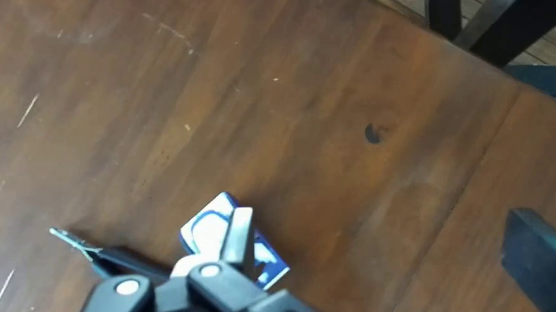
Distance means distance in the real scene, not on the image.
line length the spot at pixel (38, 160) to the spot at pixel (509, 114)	450 mm
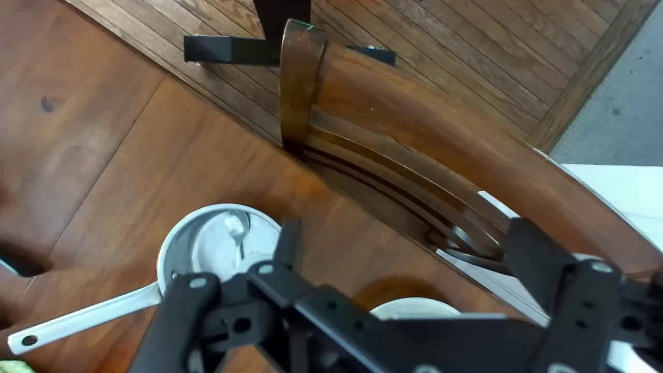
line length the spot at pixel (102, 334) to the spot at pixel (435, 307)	441 mm
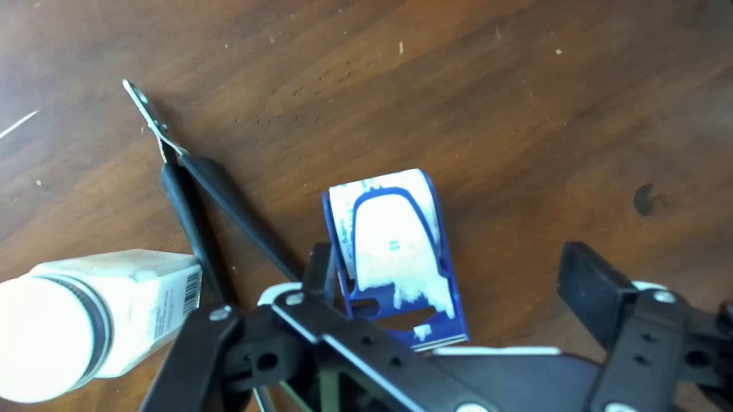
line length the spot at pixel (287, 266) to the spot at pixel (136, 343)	82 mm
